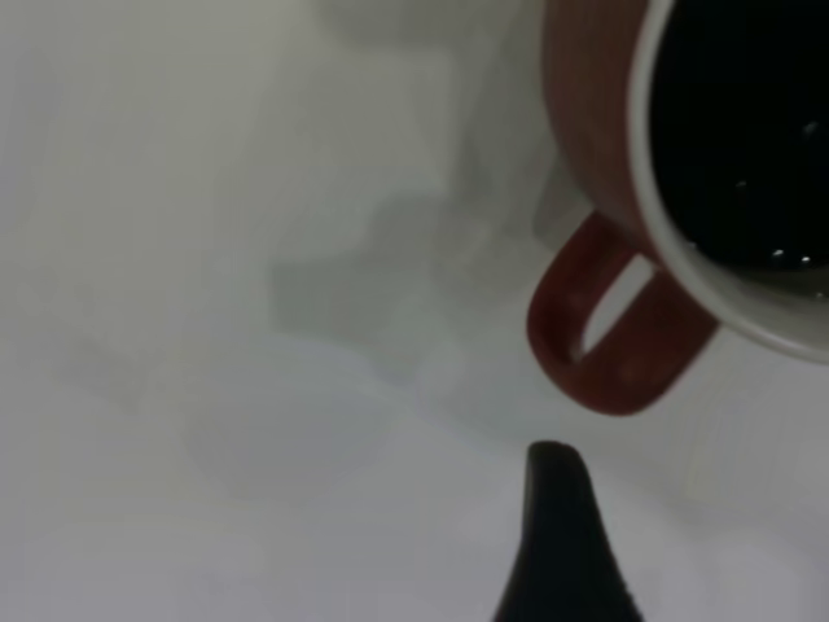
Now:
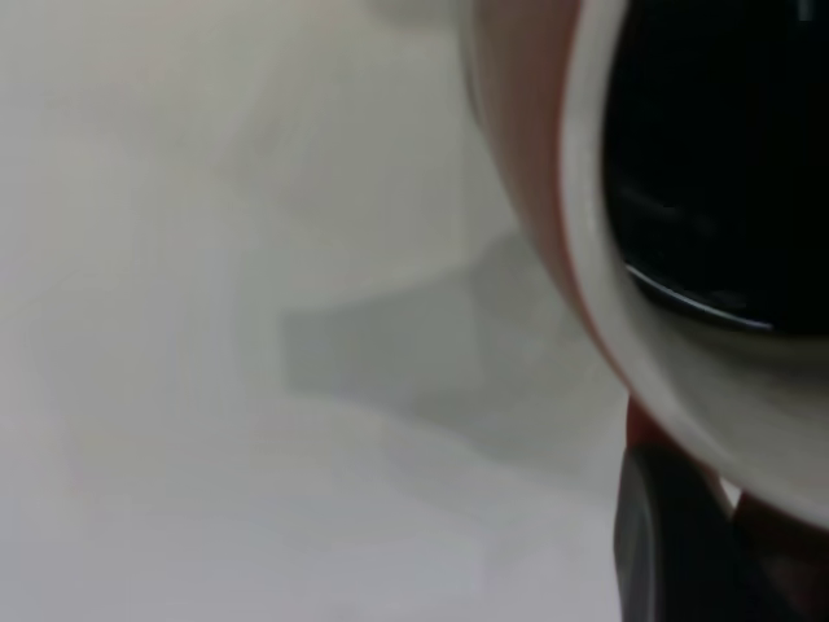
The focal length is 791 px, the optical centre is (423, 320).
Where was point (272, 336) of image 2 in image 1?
out of view
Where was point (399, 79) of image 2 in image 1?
out of view
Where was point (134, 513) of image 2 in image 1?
out of view
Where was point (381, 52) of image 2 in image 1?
out of view
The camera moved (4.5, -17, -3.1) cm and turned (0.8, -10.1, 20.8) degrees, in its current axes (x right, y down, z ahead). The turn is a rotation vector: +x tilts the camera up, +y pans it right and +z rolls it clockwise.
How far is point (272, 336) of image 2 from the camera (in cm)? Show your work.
Same point in image 1: out of view, so can't triangulate
Depth ≈ 19.2 cm
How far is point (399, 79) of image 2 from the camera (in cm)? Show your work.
Same point in image 1: out of view, so can't triangulate
Depth ≈ 16.3 cm
